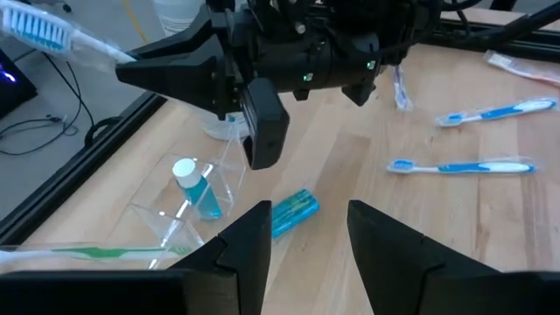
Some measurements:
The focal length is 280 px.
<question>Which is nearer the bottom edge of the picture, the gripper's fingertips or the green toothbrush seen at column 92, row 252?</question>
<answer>the green toothbrush seen at column 92, row 252</answer>
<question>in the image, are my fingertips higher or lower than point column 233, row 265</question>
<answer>higher</answer>
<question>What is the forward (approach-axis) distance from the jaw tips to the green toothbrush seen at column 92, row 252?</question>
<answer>about 0.090 m</answer>
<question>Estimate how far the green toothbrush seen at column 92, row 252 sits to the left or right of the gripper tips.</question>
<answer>0.163 m to the left</answer>
